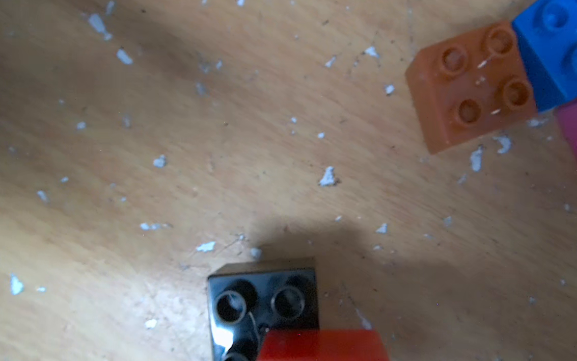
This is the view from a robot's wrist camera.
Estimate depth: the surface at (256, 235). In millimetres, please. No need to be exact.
Its depth is about 133 mm.
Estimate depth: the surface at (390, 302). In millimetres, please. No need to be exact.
Its depth is about 127 mm.
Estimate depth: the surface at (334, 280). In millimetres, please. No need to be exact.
Its depth is about 129 mm.
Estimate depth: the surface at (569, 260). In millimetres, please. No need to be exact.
Its depth is about 123 mm.
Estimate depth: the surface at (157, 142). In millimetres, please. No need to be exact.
Its depth is about 138 mm.
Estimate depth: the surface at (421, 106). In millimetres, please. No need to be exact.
Its depth is about 124 mm.
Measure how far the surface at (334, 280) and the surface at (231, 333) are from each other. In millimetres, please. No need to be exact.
Somewhere around 45 mm.
